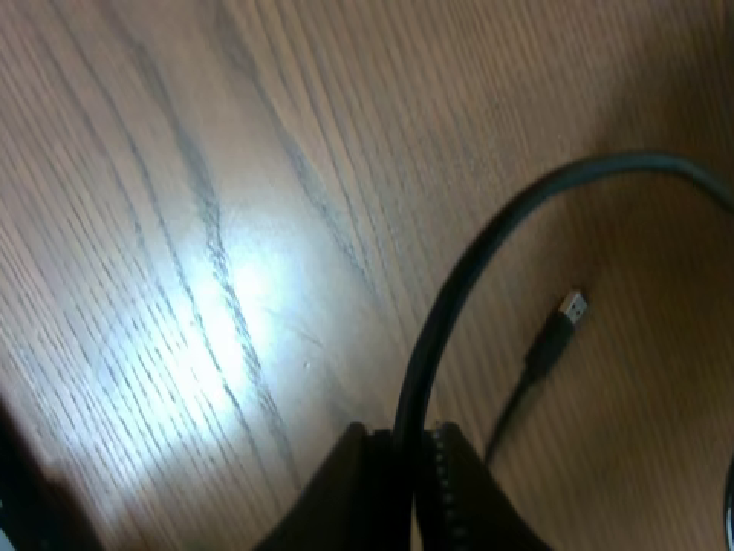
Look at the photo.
Which one is closer up, the point at <710, 244> or the point at <49, 403>? the point at <710, 244>
Distance of the point at <152, 254> from the lens? 9.6 inches
The point at <503, 418>: less than 4 inches from camera? Reply YES or NO. NO
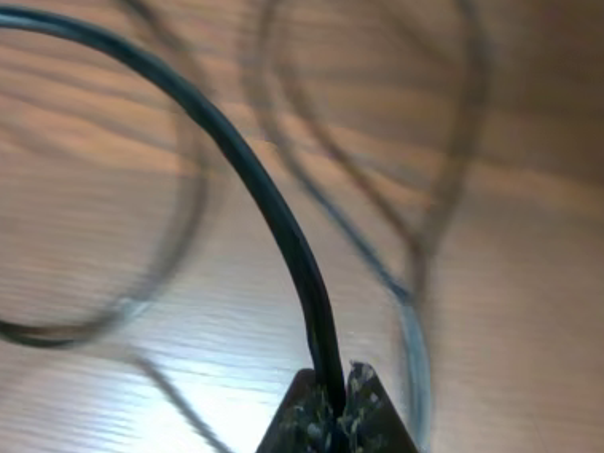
Distance of the point at <306, 364> from the lens? 9.2 inches
The point at <520, 417>: less than 5 inches from camera? Reply YES or NO. NO
